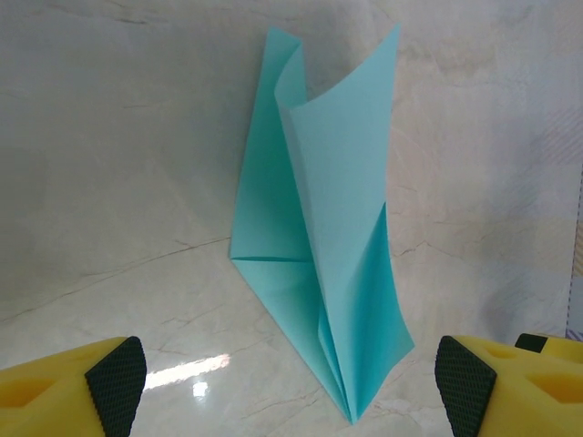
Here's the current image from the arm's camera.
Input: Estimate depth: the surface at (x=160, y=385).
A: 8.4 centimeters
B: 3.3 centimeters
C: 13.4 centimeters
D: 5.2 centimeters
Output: C
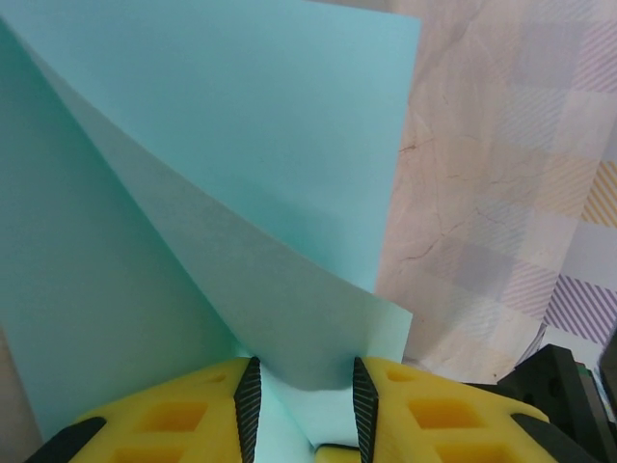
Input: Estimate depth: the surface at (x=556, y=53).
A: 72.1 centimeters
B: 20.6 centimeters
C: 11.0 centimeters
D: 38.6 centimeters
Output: B
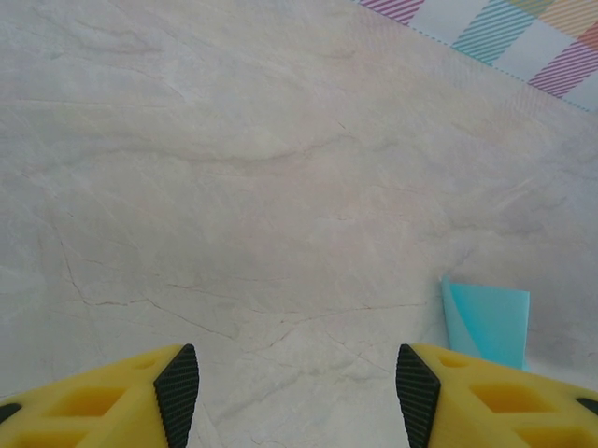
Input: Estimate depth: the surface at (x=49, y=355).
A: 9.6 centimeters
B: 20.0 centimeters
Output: B
